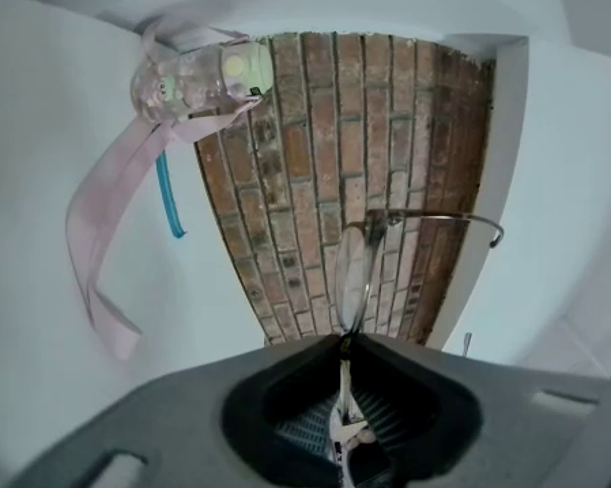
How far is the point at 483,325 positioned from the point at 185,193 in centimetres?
105.7

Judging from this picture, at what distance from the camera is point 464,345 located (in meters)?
0.70

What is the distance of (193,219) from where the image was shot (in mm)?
376

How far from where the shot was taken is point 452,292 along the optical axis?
25.18 inches

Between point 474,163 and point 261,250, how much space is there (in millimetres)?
634

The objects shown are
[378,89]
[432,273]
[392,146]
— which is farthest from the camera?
[432,273]

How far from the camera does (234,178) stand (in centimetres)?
43.2

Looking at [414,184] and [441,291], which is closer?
[414,184]

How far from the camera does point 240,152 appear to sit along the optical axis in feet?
1.33

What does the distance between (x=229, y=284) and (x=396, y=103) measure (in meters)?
0.57

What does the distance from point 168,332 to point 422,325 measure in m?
0.99

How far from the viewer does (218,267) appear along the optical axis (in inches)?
18.11

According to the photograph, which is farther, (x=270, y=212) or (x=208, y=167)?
(x=270, y=212)

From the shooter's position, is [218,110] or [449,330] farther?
[449,330]

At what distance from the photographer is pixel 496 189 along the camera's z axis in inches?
14.07

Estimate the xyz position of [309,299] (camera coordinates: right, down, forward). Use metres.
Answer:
(0.010, 0.177, 0.643)

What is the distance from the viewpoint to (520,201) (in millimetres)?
318

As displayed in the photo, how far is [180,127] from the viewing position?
0.796 ft

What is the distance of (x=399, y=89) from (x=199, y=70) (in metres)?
0.38

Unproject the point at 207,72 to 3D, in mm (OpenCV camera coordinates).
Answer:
(-129, -203, 201)

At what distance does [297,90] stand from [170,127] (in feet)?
0.79

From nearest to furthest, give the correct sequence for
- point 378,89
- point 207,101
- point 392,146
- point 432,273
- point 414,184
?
1. point 207,101
2. point 378,89
3. point 392,146
4. point 414,184
5. point 432,273

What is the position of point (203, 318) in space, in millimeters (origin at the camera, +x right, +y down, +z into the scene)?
(-190, 136, 362)
